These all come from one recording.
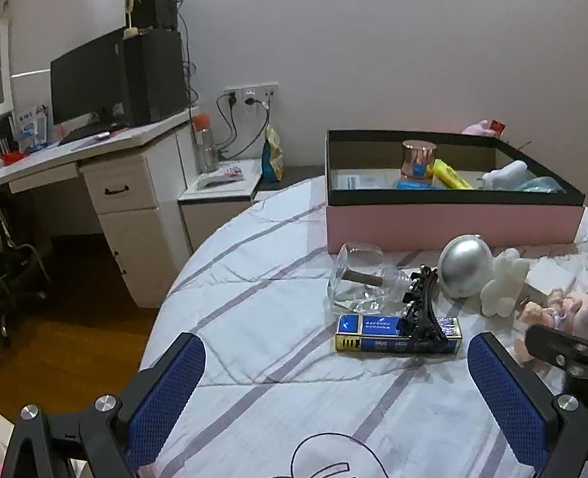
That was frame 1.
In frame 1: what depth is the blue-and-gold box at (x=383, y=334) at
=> 6.9 inches
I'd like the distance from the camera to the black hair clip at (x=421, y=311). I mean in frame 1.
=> 7.0 inches
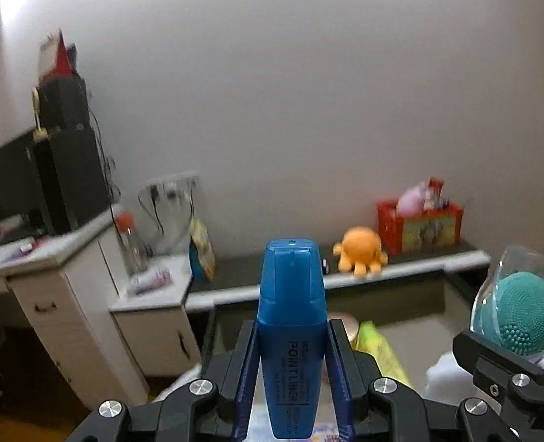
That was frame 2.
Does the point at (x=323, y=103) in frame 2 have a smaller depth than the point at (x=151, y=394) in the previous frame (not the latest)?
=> no
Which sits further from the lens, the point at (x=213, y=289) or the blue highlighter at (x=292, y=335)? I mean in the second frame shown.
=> the point at (x=213, y=289)
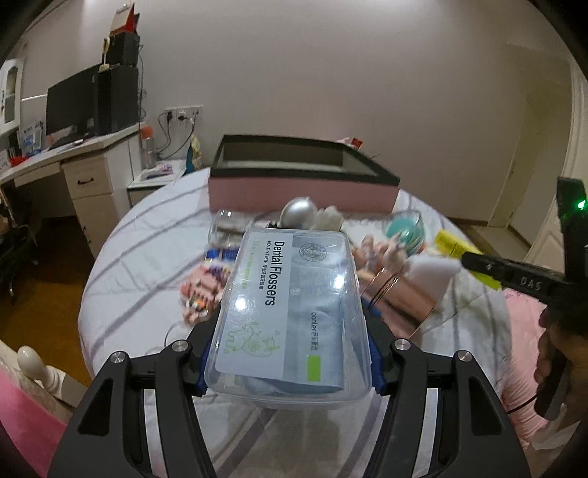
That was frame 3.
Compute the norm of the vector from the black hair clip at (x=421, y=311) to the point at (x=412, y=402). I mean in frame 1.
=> 2.2 inches
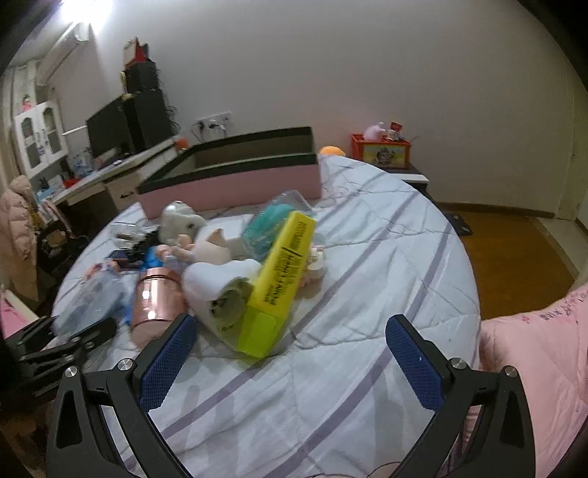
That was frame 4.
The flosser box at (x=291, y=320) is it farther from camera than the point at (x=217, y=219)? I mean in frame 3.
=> no
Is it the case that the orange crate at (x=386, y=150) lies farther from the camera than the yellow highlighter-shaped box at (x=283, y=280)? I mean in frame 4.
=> yes
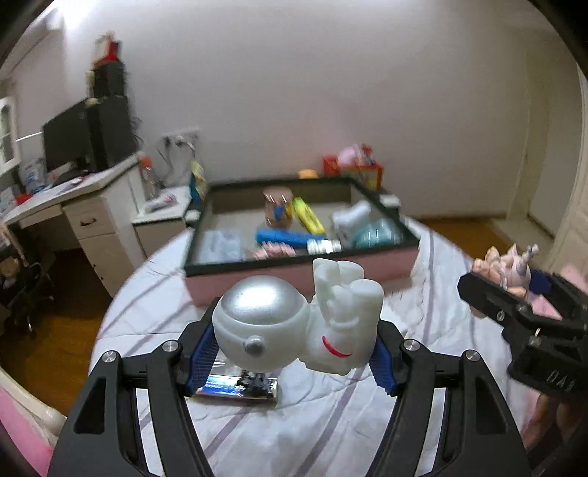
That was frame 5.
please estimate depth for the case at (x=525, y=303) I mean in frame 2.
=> 3.5 inches
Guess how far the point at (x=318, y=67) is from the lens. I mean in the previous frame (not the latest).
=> 38.1 inches
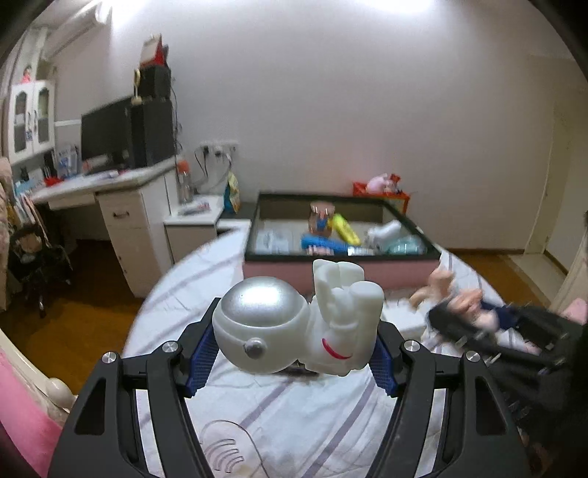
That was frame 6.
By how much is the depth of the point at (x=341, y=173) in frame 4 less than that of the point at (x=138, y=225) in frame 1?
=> 27.7 inches
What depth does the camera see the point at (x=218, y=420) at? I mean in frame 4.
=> 3.8 inches
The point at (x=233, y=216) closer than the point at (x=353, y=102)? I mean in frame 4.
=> yes
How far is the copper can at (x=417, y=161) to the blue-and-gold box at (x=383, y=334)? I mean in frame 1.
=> 10.5 inches
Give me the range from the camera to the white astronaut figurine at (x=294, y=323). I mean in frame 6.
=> 3.0 inches
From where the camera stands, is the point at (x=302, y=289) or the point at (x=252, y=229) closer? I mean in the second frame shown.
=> the point at (x=302, y=289)
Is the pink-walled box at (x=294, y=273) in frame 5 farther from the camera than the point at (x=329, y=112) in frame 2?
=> no
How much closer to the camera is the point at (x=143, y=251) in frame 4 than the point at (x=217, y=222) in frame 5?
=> 7.1 inches
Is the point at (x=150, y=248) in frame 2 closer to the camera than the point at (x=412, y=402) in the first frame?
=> no
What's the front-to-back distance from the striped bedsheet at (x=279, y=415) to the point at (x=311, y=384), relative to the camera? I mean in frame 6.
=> 1.1 inches
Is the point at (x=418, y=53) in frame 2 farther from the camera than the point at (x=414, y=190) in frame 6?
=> no
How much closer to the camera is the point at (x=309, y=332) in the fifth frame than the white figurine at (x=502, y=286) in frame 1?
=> 3.7 inches
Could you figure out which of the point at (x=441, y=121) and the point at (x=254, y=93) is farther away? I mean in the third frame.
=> the point at (x=441, y=121)
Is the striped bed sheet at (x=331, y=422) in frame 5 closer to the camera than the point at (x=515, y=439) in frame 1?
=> no
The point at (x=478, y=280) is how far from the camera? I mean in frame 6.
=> 11.5 inches
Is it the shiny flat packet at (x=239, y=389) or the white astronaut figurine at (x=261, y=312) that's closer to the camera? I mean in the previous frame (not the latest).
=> the white astronaut figurine
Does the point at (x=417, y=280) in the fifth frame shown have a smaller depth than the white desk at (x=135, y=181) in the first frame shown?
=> yes
